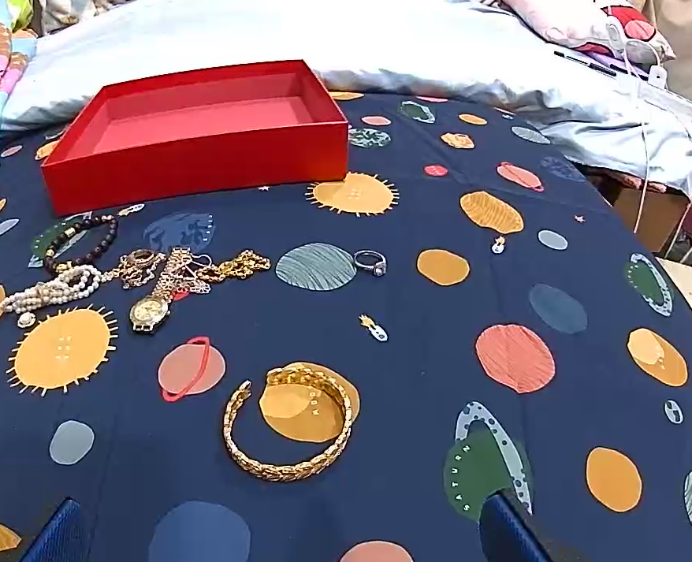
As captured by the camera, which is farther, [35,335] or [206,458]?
[35,335]

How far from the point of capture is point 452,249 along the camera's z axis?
0.331 meters

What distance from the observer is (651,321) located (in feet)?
0.953

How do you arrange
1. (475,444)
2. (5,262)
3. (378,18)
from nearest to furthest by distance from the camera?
(475,444) → (5,262) → (378,18)

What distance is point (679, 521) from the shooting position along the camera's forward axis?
0.179 meters

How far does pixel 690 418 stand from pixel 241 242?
12.12 inches

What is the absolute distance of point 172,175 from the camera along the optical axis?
35.7 cm

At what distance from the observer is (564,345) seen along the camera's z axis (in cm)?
26.6

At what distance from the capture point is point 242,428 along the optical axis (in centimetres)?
21.3

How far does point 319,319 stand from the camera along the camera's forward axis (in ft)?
0.886

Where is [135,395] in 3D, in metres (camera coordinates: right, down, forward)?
(-0.104, 0.055, 0.222)

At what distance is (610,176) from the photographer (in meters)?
0.647

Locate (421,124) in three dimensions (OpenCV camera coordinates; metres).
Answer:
(0.085, -0.174, 0.518)

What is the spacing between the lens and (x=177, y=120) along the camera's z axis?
513mm

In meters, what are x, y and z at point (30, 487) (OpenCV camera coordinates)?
(-0.144, 0.091, 0.175)

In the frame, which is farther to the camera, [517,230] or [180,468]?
[517,230]

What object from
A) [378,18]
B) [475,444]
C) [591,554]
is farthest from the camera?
[378,18]

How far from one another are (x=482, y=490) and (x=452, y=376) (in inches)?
2.56

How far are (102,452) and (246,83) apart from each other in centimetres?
47.3

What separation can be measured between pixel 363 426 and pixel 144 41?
80.4 cm

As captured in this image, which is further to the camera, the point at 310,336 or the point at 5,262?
the point at 5,262

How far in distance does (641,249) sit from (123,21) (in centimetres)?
110.9

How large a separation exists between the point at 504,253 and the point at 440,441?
6.52 inches
